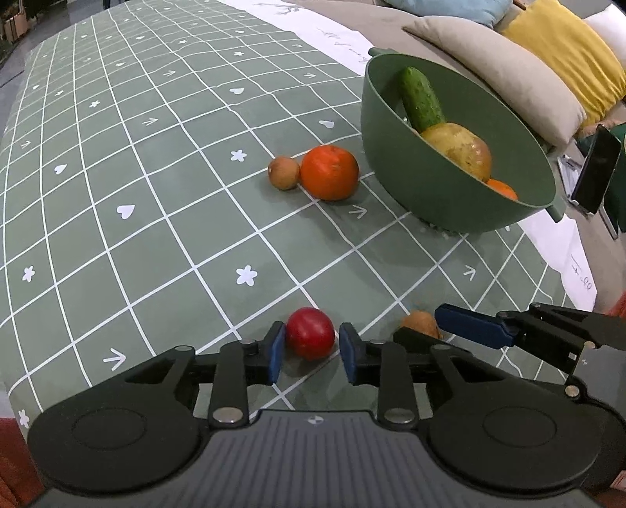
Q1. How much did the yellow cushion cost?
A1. Can't tell from the photo.

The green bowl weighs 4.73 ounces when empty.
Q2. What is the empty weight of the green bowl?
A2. 4.73 ounces.

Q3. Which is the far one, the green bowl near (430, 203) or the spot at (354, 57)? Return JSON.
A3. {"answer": "spot at (354, 57)"}

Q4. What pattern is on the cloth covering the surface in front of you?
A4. A white grid with hearts, flowers and arrows.

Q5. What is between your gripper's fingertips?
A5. A small, round red object.

